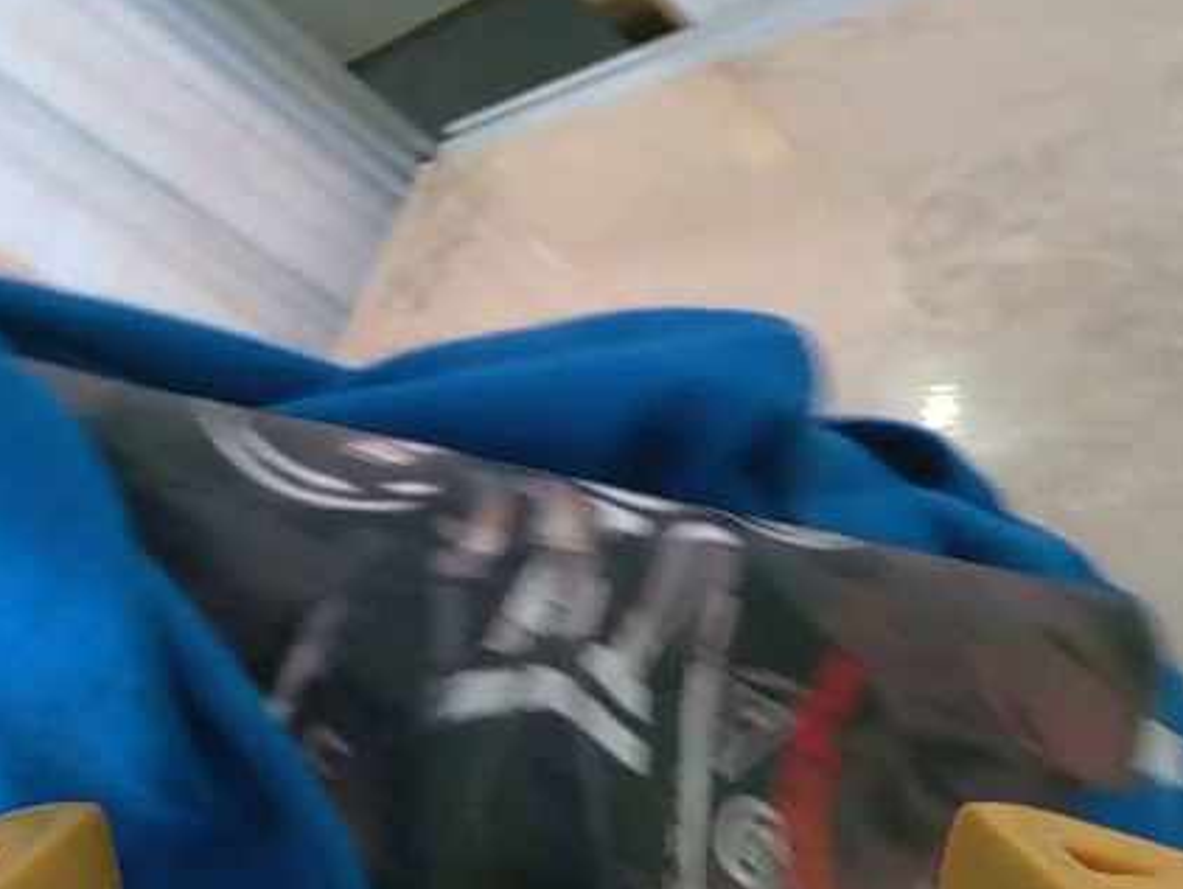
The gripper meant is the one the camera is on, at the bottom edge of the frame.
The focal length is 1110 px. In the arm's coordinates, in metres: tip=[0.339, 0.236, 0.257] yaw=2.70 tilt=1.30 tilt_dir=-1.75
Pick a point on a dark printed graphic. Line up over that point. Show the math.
Dark printed graphic: at (668, 747)
Where the gripper would land: below the picture
Error right in the picture ≈ -0.007 m
Error up in the picture ≈ 0.024 m
Picture right, in the arm's axes = (cos(yaw), sin(yaw)) = (cos(2.70), sin(2.70)) = (-0.904, 0.427)
Picture up, in the arm's axes = (-sin(yaw), cos(yaw)) = (-0.427, -0.904)
Move = error right · picture right + error up · picture up = -0.007 · (-0.904, 0.427) + 0.024 · (-0.427, -0.904) = (-0.004, -0.025) m
Target = tip + move = (0.339, 0.236) + (-0.004, -0.025) = (0.335, 0.211) m
Distance to move = √((-0.004)² + (-0.025)²) = 0.025 m
Lined up to begin with (within 0.02 m)? 0.025 ≥ 0.02, so no
